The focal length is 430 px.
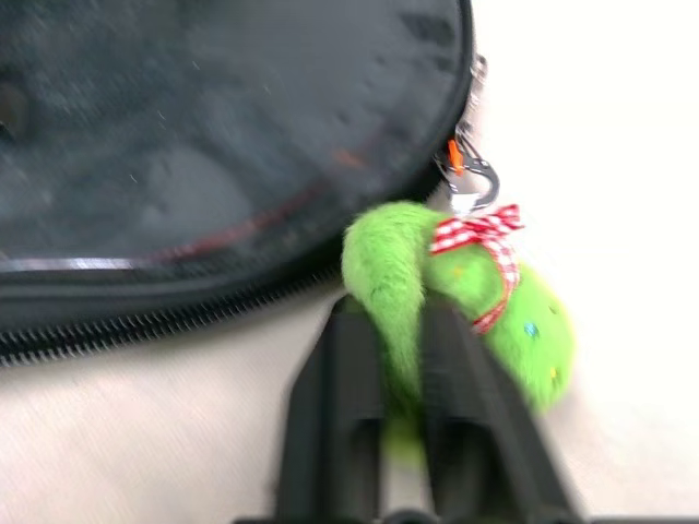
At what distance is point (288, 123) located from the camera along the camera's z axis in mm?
118

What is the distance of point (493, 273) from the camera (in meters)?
0.095

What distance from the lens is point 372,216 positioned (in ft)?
0.312

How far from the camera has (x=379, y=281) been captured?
0.267 feet

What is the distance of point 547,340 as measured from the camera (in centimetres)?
9.3

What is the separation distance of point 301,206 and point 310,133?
0.024 metres

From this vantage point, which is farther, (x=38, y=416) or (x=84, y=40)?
(x=84, y=40)

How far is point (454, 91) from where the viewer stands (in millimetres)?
130

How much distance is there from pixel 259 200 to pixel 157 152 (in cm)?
3.1

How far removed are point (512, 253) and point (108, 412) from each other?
96 millimetres

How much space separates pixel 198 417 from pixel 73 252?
0.046 meters

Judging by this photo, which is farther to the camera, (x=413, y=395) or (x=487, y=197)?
(x=487, y=197)

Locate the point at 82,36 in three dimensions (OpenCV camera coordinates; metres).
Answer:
(-0.074, -0.064, 0.121)

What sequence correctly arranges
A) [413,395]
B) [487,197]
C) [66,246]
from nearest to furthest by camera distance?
[413,395] < [66,246] < [487,197]

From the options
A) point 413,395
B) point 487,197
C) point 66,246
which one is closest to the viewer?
point 413,395

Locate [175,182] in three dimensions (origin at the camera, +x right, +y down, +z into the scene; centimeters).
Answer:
(-4.2, -2.0, 10.7)

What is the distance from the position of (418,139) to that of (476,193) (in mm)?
24

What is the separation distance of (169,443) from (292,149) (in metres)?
0.076

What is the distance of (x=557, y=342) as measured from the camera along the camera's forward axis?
9.3 cm

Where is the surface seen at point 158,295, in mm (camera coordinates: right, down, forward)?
(-41, 7, 96)

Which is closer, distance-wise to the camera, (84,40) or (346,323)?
(346,323)

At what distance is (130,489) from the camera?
0.089 metres

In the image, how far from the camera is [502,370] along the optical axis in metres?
0.068
